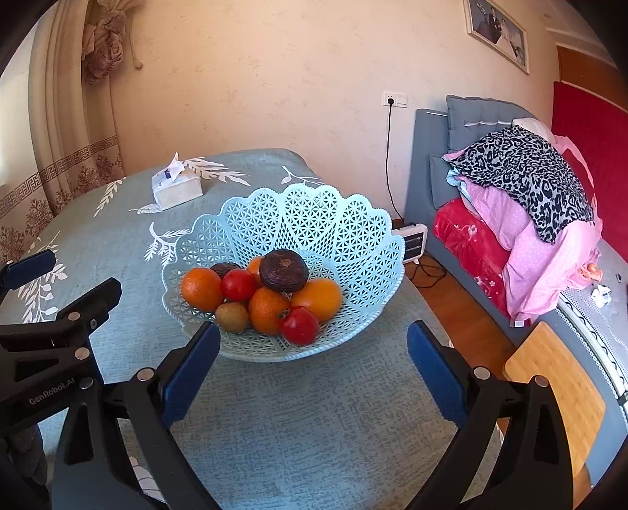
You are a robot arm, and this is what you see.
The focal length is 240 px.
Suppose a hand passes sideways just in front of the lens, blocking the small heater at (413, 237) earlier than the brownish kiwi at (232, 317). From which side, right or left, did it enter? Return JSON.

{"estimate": "right"}

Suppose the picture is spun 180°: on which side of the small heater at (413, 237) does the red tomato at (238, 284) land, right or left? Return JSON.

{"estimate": "right"}

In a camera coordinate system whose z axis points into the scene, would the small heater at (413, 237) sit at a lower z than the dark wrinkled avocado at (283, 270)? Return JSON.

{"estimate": "no"}

